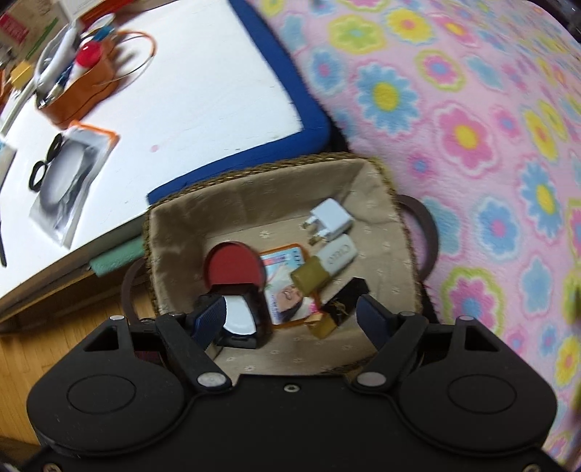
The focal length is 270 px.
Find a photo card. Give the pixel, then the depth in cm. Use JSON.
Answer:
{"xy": [283, 287], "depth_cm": 28.5}

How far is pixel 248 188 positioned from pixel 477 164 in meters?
0.21

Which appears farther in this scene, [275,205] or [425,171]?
[275,205]

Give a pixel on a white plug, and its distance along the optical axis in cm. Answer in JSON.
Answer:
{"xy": [332, 218], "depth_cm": 28.3}

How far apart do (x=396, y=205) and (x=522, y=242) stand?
128 mm

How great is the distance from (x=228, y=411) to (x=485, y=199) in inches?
9.41

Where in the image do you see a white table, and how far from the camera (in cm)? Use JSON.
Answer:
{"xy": [182, 91], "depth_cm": 29.9}

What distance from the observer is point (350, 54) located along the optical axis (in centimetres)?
23.1

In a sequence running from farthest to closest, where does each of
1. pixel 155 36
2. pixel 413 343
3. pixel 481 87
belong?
pixel 155 36, pixel 481 87, pixel 413 343

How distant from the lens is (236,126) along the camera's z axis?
0.29 metres

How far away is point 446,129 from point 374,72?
0.09 metres

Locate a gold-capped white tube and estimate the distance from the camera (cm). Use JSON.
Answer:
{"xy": [327, 261], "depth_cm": 28.1}

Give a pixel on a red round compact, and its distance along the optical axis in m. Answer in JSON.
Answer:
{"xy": [232, 265], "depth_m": 0.292}

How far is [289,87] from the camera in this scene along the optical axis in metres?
0.29

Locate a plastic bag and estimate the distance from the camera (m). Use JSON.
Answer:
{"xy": [69, 182], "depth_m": 0.254}

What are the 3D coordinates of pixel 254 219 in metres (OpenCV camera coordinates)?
(-0.044, -0.019, 0.302)

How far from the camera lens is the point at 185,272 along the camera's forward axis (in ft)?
0.87

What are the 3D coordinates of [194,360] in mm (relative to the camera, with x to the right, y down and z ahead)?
(-28, 35, 67)

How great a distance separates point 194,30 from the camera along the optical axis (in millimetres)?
326

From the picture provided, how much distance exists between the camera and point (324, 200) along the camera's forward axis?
30.2 centimetres

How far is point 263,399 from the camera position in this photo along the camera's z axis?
0.177ft

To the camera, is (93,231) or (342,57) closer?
(342,57)

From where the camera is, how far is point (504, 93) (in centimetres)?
18.9
